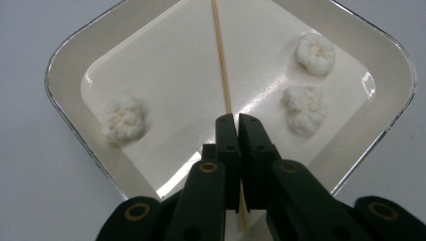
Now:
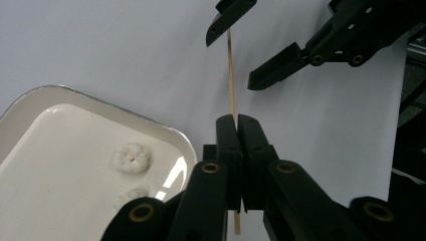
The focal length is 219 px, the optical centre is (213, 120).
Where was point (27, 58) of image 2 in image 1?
out of view
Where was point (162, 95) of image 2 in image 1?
[352, 8]
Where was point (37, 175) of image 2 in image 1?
[195, 37]
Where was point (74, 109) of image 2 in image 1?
out of view
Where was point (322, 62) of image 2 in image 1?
moved
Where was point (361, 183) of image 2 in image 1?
out of view
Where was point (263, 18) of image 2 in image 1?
out of view
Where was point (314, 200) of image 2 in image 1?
on the gripper
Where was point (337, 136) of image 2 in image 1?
out of view
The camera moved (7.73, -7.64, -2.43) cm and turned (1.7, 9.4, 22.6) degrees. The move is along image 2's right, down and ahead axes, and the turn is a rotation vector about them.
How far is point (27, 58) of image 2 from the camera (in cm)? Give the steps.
Same point in image 1: out of view, so can't triangulate
Depth ~ 20.0 cm
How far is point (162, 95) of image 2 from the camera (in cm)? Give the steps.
Same point in image 1: (352, 8)
Lens distortion: small
With the camera's turn undone = (352, 8) rotated by (-1.7, -9.4, -22.6) degrees = (259, -11)
Shift in y = -11 - 95 = -106 px
Pixels from centre = -11 - 120 = -131 px
Depth = (focal length * move down - pixels from centre * move ahead) / shift = (219 * (-7.64) - (-131) * (-2.43)) / (-106) = (-1673.16 - 318.33) / (-106) = -1991.49 / (-106) = 18.8 cm
